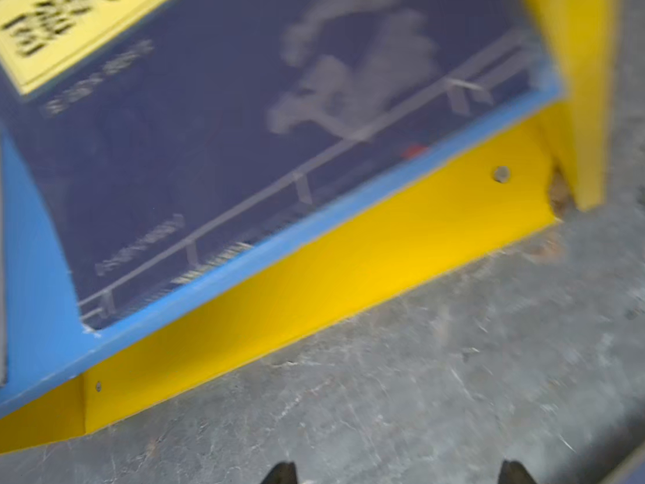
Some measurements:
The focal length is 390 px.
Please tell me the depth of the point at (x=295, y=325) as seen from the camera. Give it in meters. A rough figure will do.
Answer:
Roughly 0.30 m.
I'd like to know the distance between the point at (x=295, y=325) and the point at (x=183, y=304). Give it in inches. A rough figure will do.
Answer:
6 in
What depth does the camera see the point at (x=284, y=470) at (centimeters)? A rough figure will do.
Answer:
9 cm from the camera.
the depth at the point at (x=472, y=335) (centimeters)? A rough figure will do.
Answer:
Estimated at 22 cm.
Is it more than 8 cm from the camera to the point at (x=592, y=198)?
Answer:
yes
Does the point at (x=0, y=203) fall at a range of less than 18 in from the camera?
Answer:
yes
